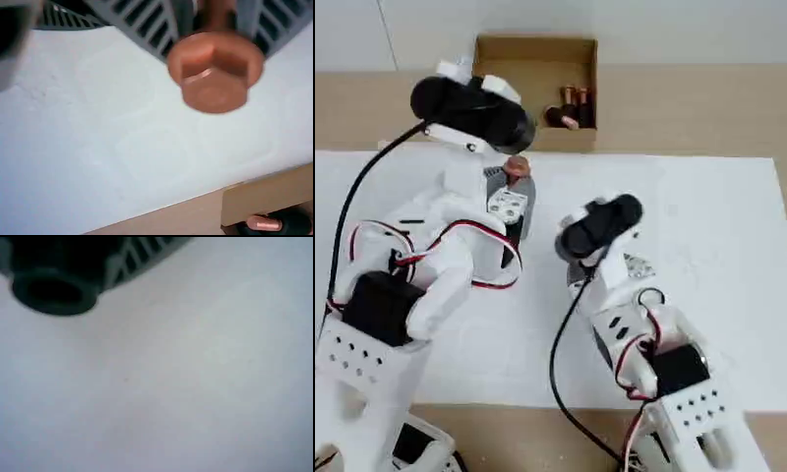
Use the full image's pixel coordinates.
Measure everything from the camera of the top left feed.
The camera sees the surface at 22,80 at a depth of 12.6 in.
